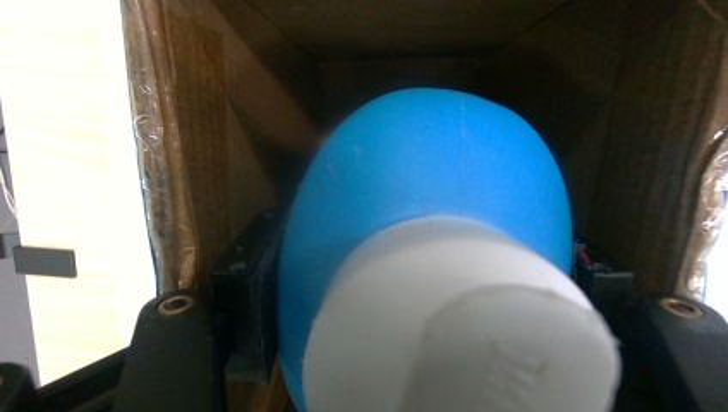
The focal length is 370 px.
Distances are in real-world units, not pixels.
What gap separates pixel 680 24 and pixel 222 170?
97 mm

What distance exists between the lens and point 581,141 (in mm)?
93

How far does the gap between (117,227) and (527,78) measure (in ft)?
0.89

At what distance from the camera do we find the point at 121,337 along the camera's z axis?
278 mm

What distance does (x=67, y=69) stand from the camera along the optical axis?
240 millimetres

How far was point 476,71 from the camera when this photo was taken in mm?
221

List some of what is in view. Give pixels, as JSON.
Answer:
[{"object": "white cap", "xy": [430, 258]}]

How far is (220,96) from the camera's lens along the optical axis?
0.08 metres

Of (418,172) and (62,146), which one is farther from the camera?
(62,146)

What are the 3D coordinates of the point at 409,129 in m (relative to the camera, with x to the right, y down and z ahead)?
(0.009, -0.015, 0.071)

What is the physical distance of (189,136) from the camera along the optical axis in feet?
0.21

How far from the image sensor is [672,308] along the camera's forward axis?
2.48 inches

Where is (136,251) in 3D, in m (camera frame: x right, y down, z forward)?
(-0.161, 0.032, 0.261)

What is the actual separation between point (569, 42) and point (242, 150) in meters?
0.09

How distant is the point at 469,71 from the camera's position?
0.22 meters

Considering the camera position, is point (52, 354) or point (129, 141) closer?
point (129, 141)

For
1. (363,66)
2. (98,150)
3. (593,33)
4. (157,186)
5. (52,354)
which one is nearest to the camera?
(157,186)
